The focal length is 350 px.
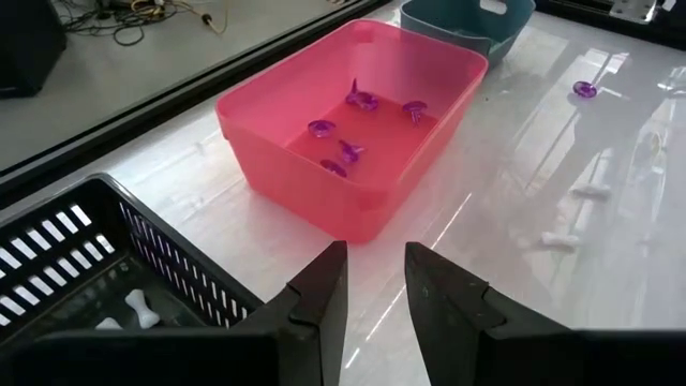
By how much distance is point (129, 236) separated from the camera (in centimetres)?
20.4

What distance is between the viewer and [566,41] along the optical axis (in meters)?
0.455

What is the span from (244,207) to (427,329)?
7.40 inches

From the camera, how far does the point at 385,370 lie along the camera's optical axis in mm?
180

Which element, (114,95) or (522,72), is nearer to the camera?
(522,72)

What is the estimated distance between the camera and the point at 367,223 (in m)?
0.205

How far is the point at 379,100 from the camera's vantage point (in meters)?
0.338

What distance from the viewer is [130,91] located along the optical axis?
1.803 m

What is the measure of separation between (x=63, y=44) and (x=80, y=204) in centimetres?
257.3

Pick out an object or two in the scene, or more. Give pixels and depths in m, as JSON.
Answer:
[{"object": "white bone-shaped trinket", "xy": [140, 312], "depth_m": 0.186}]

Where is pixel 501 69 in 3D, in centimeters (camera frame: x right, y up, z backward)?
(17.9, 14.6, -39.8)

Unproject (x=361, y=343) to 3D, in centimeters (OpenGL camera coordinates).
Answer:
(0.8, -8.0, -18.8)

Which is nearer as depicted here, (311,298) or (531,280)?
(311,298)

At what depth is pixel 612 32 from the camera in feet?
1.574

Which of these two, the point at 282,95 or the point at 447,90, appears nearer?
the point at 282,95

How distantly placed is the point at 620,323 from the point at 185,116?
35.7cm

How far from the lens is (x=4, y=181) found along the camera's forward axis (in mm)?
232

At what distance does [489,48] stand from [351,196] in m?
0.237
